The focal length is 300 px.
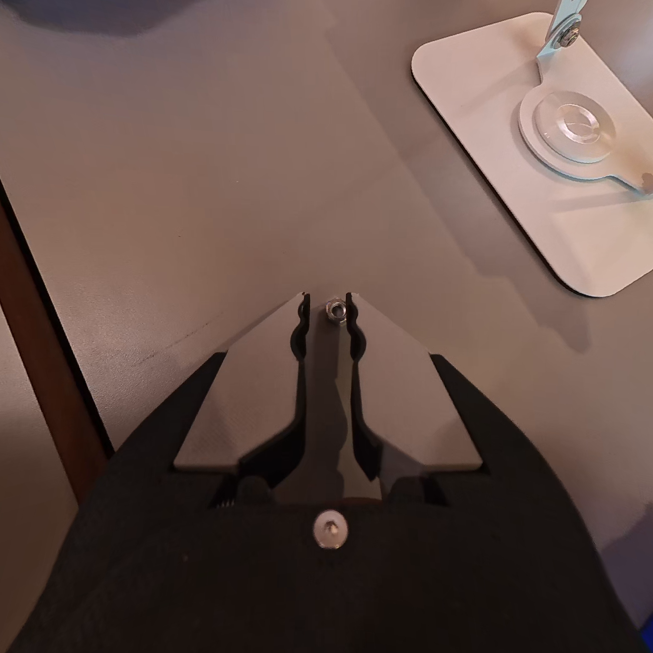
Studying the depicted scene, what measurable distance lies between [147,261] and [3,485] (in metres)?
0.12

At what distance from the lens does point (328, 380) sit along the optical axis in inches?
6.30

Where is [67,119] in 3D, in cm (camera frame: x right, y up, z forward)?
(-15.4, 12.3, 17.9)

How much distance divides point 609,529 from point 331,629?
20.2 cm

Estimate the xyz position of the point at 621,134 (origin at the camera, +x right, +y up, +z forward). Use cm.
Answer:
(22.6, 14.7, 22.4)

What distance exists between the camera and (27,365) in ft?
0.47

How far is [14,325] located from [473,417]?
20.5cm

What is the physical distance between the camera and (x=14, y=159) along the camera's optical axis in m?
0.17

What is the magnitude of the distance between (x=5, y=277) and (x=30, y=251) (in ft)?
0.06

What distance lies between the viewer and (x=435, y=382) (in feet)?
0.28

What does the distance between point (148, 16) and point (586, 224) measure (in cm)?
33.3

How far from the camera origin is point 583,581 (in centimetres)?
4.7

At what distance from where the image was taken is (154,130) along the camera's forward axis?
184mm

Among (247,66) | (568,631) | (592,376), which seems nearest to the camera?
(568,631)

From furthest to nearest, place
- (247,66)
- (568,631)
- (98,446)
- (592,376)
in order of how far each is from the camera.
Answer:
(247,66) > (592,376) > (98,446) > (568,631)

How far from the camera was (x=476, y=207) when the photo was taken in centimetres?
19.9

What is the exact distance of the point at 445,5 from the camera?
0.803ft

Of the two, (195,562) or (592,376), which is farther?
(592,376)

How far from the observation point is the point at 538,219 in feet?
0.65

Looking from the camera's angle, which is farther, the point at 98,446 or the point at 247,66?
the point at 247,66

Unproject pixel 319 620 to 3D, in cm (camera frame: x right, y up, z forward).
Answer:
(-0.1, -4.0, 4.1)

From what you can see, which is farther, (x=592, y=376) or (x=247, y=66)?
(x=247, y=66)

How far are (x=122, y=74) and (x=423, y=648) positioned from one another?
29.1cm
